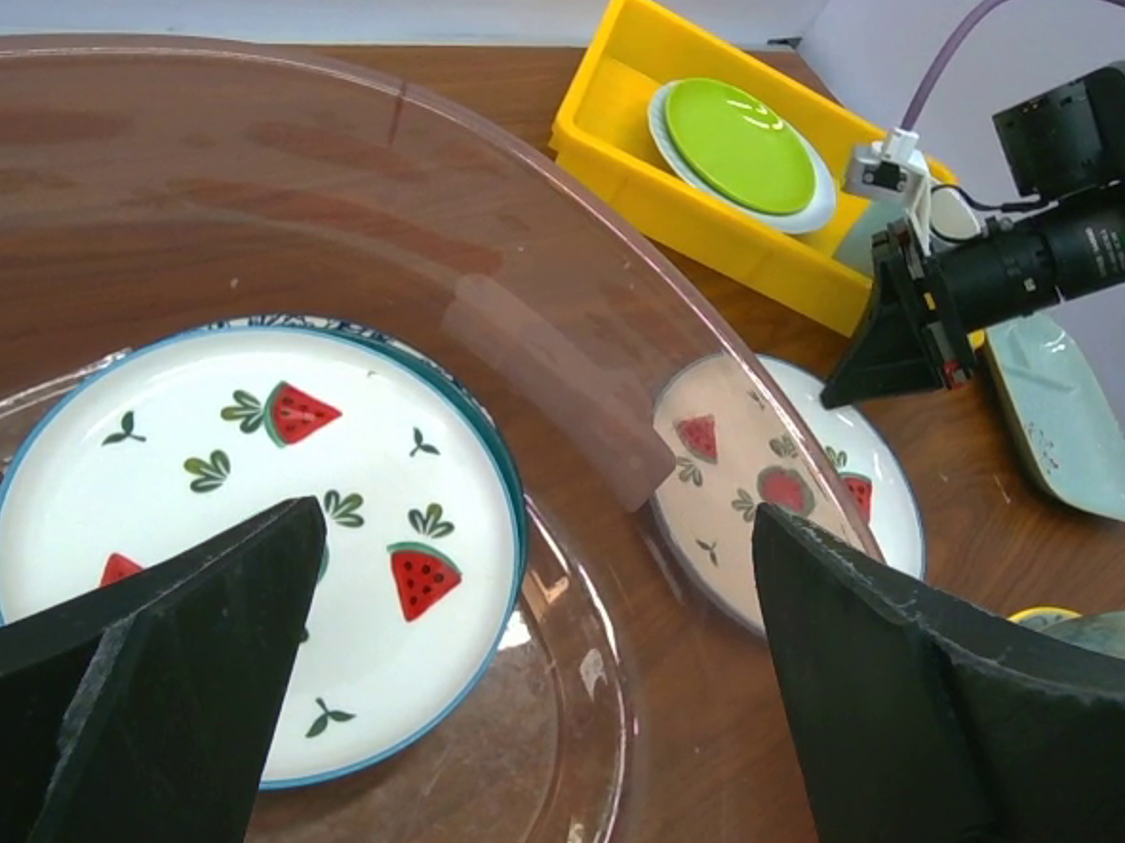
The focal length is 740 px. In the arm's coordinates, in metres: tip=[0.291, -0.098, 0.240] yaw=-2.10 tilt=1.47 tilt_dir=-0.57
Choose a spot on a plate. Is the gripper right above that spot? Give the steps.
Plate: pixel (217, 423)
Where the gripper would land: (385, 718)
Gap right in the picture ≈ -0.092 m
Gap up in the picture ≈ 0.120 m
Picture right, in the arm's axes = (cos(yaw), sin(yaw)) = (cos(-2.10), sin(-2.10)) = (-0.505, -0.863)
Picture up, in the arm's axes = (-sin(yaw), cos(yaw)) = (0.863, -0.505)
Move = gap right × picture right + gap up × picture up = -0.092 × (-0.505, -0.863) + 0.120 × (0.863, -0.505) = (0.150, 0.019) m
Goal = tip + move = (0.291, -0.098) + (0.150, 0.019) = (0.441, -0.079) m
Distance to move = √(0.150² + 0.019²) = 0.151 m
Lined up (within 0.02 m)? 0.151 ≥ 0.02, so no
